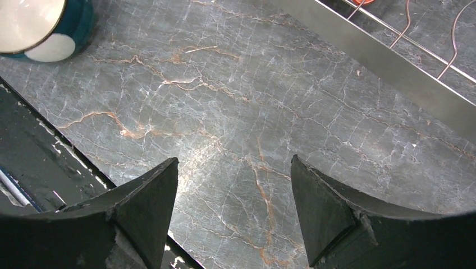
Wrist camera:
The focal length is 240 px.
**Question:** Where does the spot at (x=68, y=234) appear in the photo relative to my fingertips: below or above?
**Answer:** The spot at (x=68, y=234) appears below the fingertips in the photo.

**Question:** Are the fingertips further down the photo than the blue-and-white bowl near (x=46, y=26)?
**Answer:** Yes.

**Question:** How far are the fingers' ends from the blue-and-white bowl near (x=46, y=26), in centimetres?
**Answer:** 21 cm, roughly.

